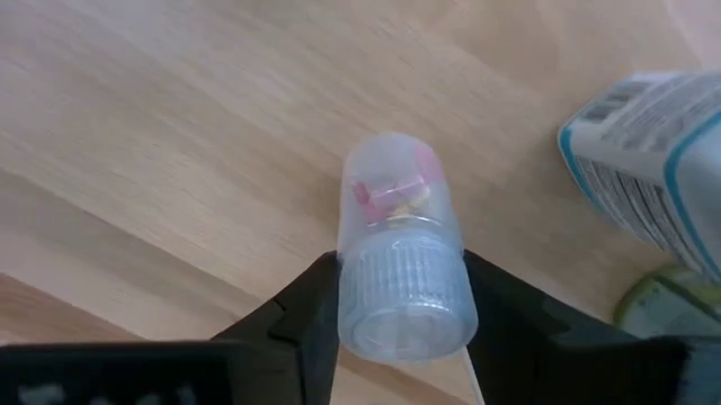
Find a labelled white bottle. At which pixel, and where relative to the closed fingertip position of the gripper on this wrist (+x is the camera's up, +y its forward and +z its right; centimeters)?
(647, 152), offset (3.1, -1.9, 5.9)

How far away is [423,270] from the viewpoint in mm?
83

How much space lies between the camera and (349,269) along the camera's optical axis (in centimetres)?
9.0

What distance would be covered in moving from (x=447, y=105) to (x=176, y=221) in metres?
0.11

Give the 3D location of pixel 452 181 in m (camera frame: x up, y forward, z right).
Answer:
(0.007, 0.132, 0.030)

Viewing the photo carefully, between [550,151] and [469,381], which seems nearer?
[550,151]

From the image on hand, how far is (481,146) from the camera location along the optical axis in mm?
128

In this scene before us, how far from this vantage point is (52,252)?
0.19m

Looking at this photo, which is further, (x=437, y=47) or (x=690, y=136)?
(x=437, y=47)

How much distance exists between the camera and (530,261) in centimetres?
14.4

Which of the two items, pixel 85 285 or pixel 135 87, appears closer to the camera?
pixel 135 87

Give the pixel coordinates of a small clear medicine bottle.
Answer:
(393, 208)

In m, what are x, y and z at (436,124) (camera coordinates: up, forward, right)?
(0.027, 0.125, 0.023)

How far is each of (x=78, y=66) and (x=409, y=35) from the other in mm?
110

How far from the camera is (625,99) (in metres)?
0.11

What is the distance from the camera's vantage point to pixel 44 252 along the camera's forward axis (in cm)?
19.0

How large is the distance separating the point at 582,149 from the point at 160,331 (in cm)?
22.5

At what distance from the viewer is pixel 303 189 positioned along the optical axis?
0.13 metres

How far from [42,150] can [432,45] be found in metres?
0.14
